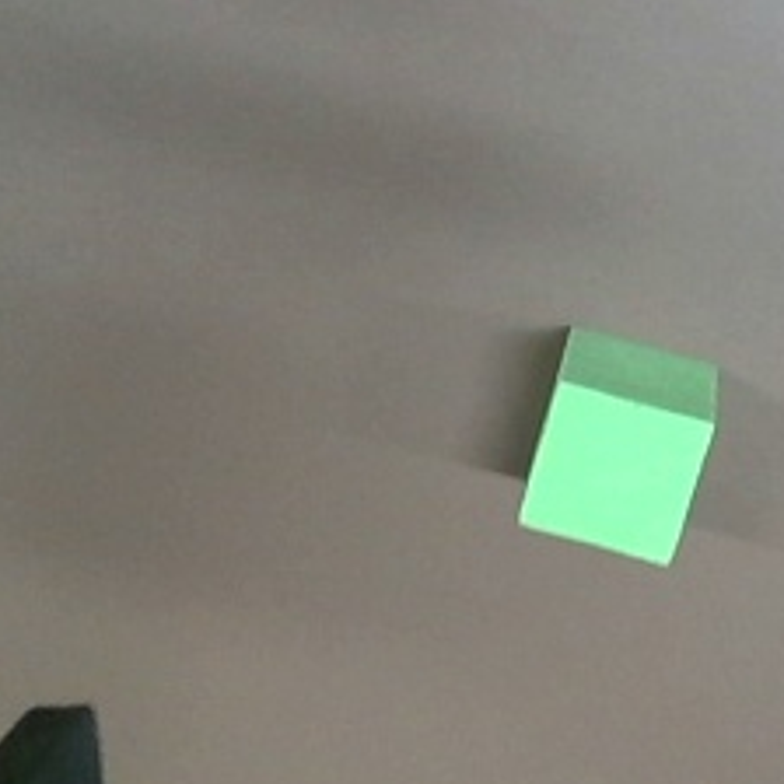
(1) Suppose the photo fades out column by column, beginning on the right. Is the green cube at (628, 432) gone before the middle of the picture?
Solution: Yes
(2) In standard image coordinates, is the x value of the green cube at (628, 432) less than half the image width?
Solution: No
